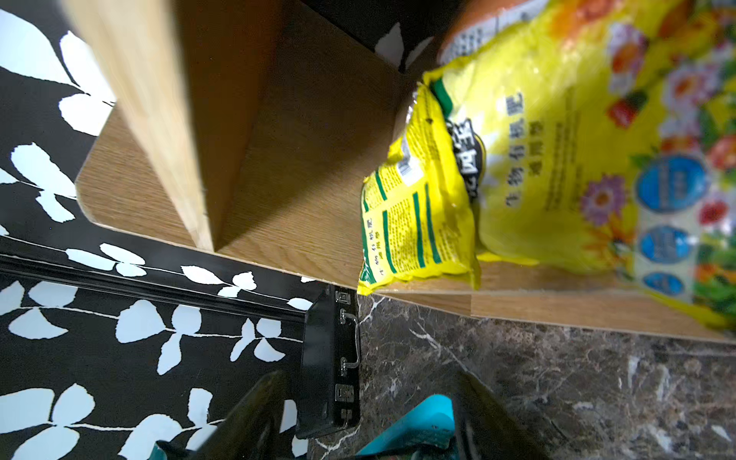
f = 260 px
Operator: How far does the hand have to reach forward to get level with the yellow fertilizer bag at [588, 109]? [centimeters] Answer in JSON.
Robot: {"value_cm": 3.7}
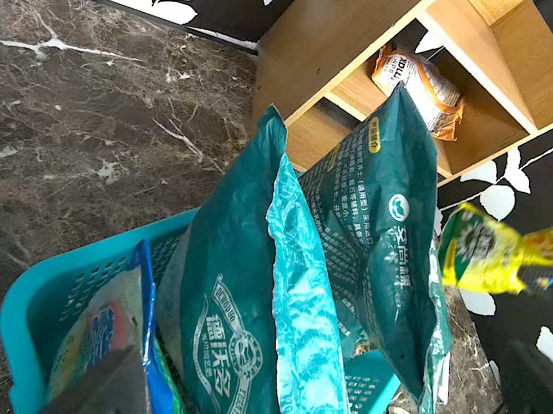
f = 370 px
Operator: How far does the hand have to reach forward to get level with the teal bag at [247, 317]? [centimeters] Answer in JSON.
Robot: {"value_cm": 7.1}
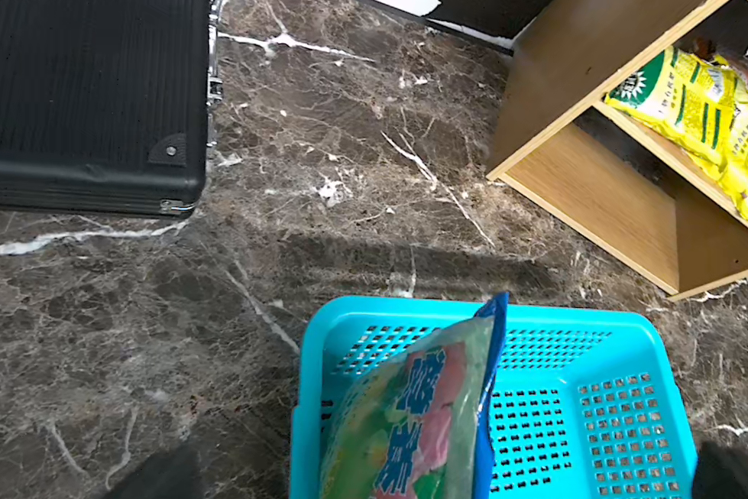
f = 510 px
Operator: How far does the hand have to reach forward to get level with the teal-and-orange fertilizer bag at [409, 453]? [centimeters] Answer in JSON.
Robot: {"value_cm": 8.0}
